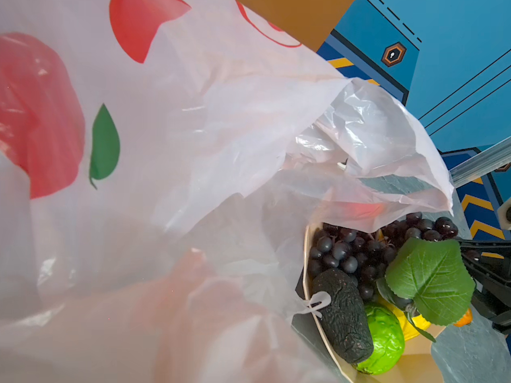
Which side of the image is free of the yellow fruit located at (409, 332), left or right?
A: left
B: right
A
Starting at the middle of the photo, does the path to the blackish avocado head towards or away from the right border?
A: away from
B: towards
B
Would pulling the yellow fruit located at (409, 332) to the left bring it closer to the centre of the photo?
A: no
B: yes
B
